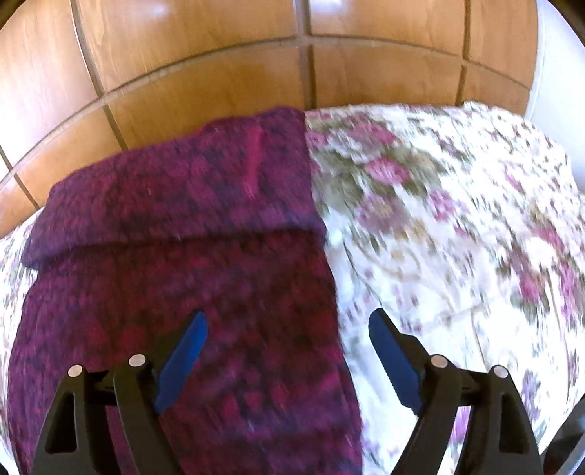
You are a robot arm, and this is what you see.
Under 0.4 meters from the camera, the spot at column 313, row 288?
Yes
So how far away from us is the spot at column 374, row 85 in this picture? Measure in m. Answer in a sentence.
Seen from the camera, the spot at column 374, row 85 lies at a depth of 0.410 meters.
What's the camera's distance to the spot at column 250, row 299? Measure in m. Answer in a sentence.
The estimated depth of the spot at column 250, row 299 from the camera is 0.155 meters.
